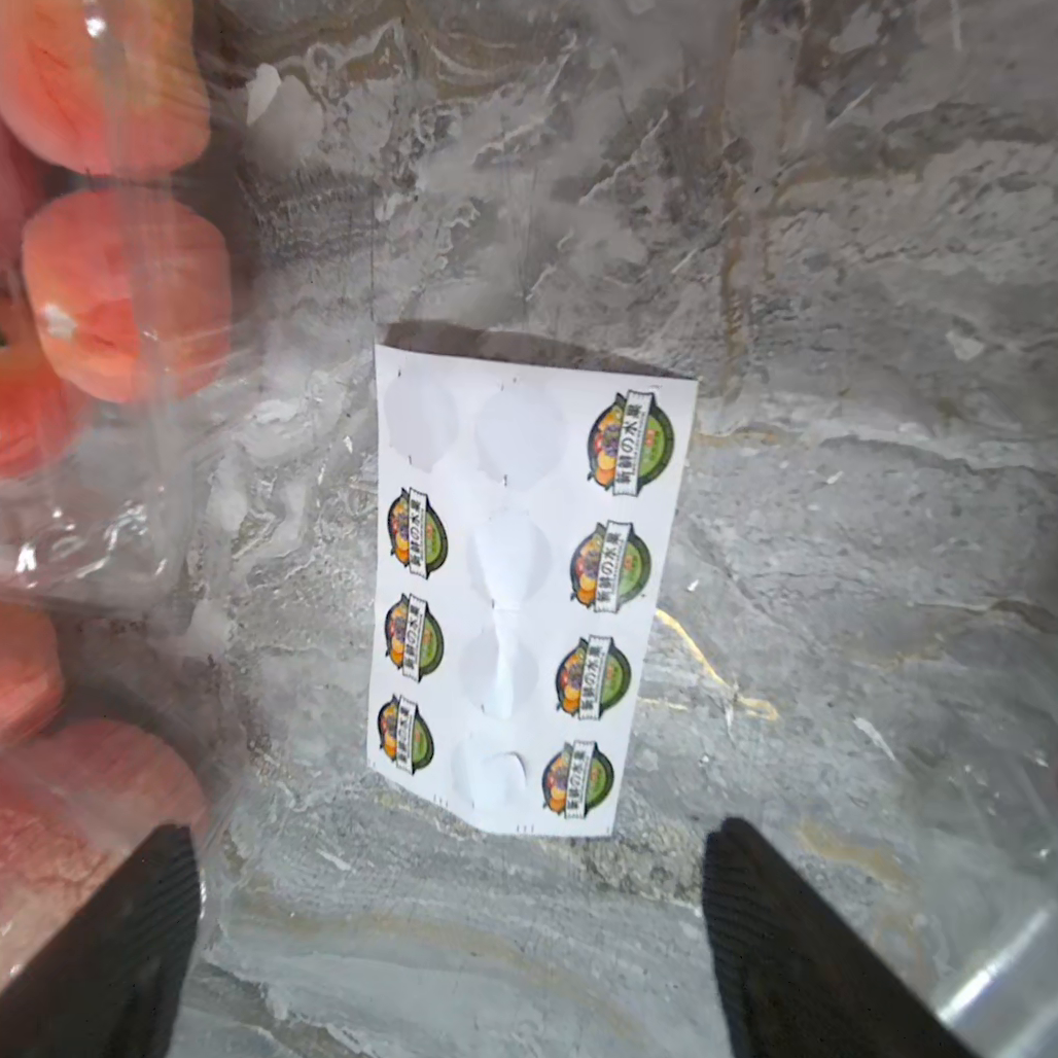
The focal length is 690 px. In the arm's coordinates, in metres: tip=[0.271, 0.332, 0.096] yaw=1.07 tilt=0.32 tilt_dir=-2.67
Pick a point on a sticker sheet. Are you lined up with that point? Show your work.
Sticker sheet: at (524, 590)
Going straight down, the gripper lands at: (549, 587)
Error right in the picture ≈ -0.006 m
Error up in the picture ≈ -0.001 m
Picture right, in the arm's axes = (cos(yaw), sin(yaw)) = (cos(1.07), sin(1.07)) = (0.480, 0.877)
Picture up, in the arm's axes = (-sin(yaw), cos(yaw)) = (-0.877, 0.480)
Move = error right × picture right + error up × picture up = -0.006 × (0.480, 0.877) + (-0.001) × (-0.877, 0.480) = (-0.002, -0.006) m
Target = tip + move = (0.271, 0.332) + (-0.002, -0.006) = (0.269, 0.326) m
Distance to move = √((-0.002)² + (-0.006)²) = 0.006 m
Lined up (within 0.02 m)? 0.006 < 0.02, so yes
